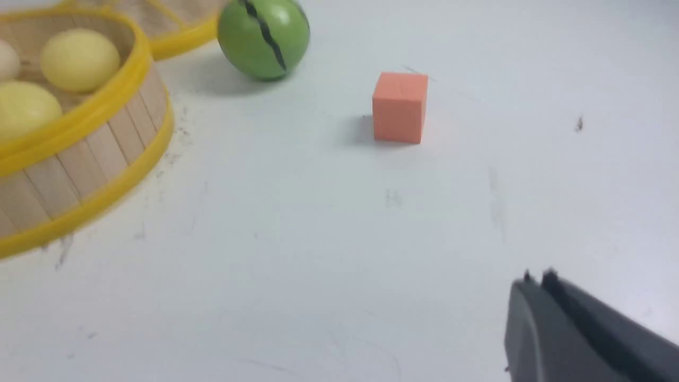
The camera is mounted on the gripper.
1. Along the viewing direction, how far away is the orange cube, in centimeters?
32.1 cm
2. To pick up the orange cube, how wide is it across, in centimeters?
3.6 cm
